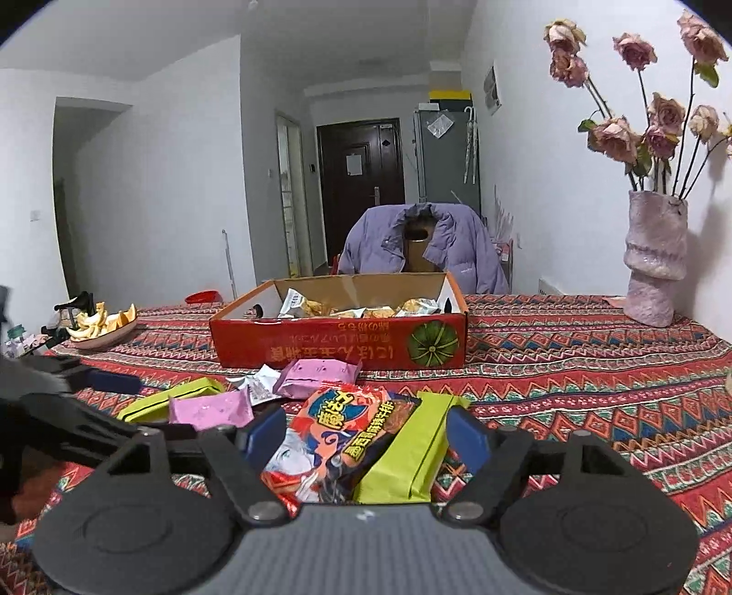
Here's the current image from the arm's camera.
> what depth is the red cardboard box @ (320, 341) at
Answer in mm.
about 398 mm
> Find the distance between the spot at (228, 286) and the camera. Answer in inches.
about 114.0 in
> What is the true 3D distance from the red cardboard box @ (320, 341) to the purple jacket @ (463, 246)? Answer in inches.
about 36.3 in
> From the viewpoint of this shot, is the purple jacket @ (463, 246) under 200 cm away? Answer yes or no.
yes
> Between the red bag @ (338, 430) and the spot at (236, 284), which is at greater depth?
the spot at (236, 284)
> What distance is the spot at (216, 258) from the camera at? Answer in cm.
about 280.4 cm
